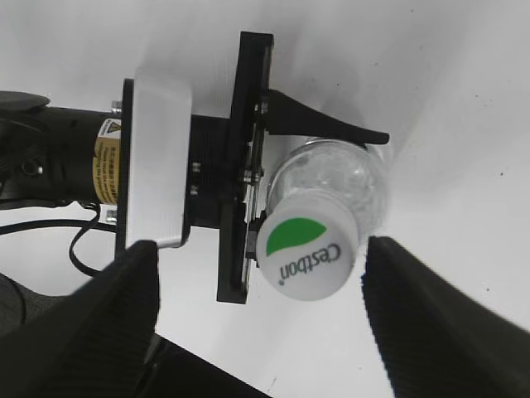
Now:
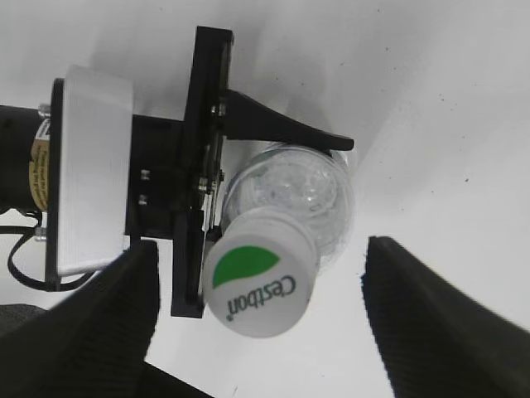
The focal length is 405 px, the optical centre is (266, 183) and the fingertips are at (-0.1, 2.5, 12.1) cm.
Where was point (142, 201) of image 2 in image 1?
[194, 191]
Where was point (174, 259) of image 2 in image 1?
[220, 247]
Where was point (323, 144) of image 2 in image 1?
[359, 138]
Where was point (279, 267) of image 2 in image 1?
[325, 236]
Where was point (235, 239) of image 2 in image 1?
[285, 212]
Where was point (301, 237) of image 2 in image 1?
[343, 212]
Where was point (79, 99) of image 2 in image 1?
[147, 96]
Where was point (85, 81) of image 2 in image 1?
[152, 80]
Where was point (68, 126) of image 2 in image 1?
[137, 120]
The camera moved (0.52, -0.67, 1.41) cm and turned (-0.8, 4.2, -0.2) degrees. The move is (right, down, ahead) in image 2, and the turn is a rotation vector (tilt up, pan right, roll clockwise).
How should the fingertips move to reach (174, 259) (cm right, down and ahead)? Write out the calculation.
Match in image 1: (220, 247)
Lens distortion: small
With the camera's turn undone = (220, 247) rotated by (0.8, -4.2, 0.2) degrees = (190, 242)
Disparity in y = 242 − 259 = -17 px
Pixels from centre = 242 − 183 = 59 px
Depth = (focal length × move down − pixels from centre × move ahead) / disparity = (405 × (-0.67) − 59 × 1.41) / (-17) = (-271.35 − 83.19) / (-17) = -354.54 / (-17) = 20.9 cm
Right of the camera = (x − centre x) × depth / focal length = (174 − 266) × 20.9 / 405 = -4.7 cm
Down from the camera = (y − centre y) × depth / focal length = (259 − 183) × 20.9 / 405 = 3.9 cm
Offset = (right, down, depth) − fingertips = (-4.7, 3.9, 20.9) − (-0.1, 2.5, 12.1) = (-4.6, 1.4, 8.8) cm
Between the fingers? no
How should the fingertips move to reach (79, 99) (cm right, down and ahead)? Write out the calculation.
Match in image 1: (147, 96)
Lens distortion: small
With the camera's turn undone = (147, 96) rotated by (0.8, -4.2, 0.2) degrees = (114, 87)
Disparity in x = 114 − 79 = 35 px
Pixels from centre = 114 − 266 = -152 px
Depth = (focal length × move right − pixels from centre × move ahead) / disparity = (405 × 0.52 − (-152) × 1.41) / 35 = (210.6 − (-214.32)) / 35 = 424.92 / 35 = 12.1 cm
Right of the camera = (x − centre x) × depth / focal length = (79 − 266) × 12.1 / 405 = -5.6 cm
Down from the camera = (y − centre y) × depth / focal length = (99 − 183) × 12.1 / 405 = -2.5 cm
Offset = (right, down, depth) − fingertips = (-5.6, -2.5, 12.1) − (-0.1, 2.5, 12.1) = (-5.5, -5.0, 0.0) cm
Between the fingers? no
